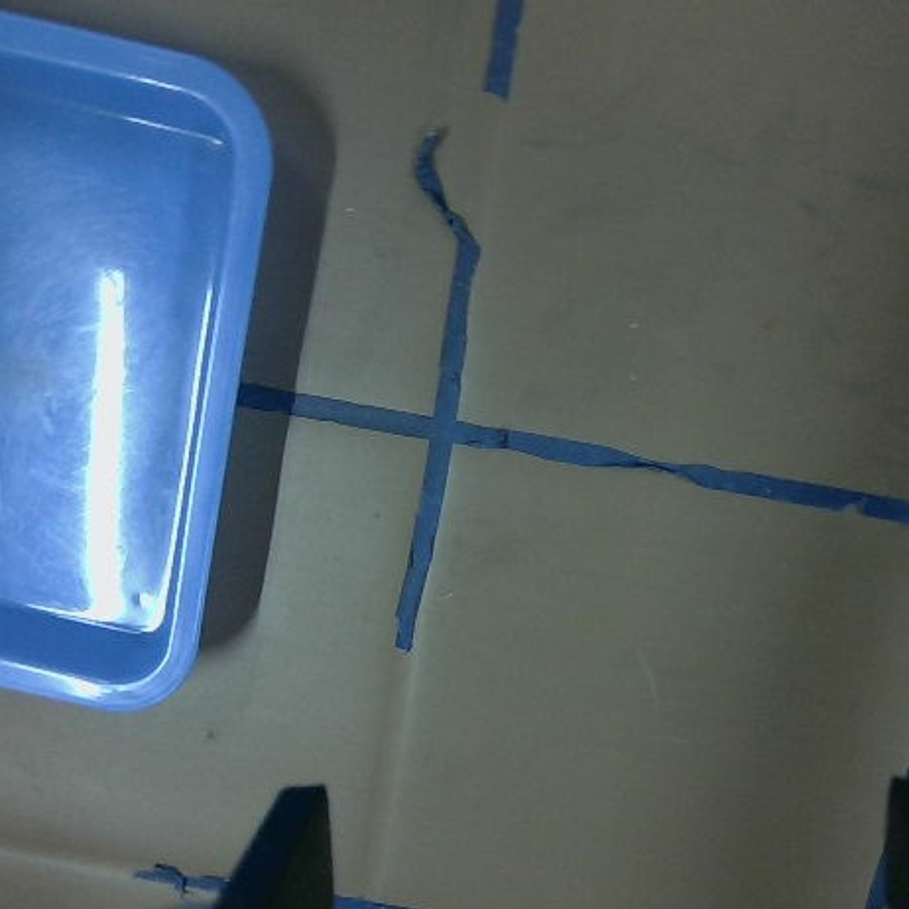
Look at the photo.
how far r the fingers from the blue tray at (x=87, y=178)
Use cm. Return JSON. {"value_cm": 33.6}
